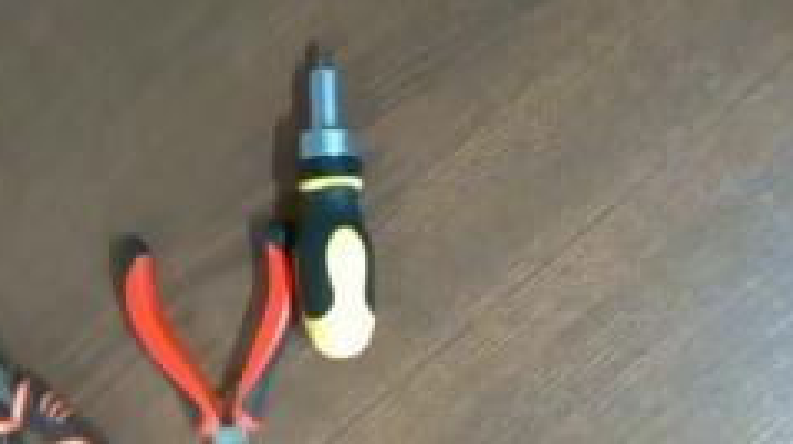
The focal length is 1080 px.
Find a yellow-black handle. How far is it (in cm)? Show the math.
Pixel: (336, 263)
Endpoints: (335, 157), (335, 356)
Span in the image = 356 - 157 = 199 px
Actual span: about 7.5 cm
Distance = focal length * actual span / span in the image = 1080 * 7.5 / 199 = 40.7 cm
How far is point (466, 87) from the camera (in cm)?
42.7
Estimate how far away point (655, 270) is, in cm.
41.0
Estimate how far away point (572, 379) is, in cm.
41.1
